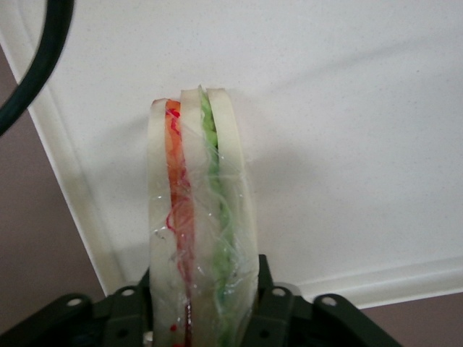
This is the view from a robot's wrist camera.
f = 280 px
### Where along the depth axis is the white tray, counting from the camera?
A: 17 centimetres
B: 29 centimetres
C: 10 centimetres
A

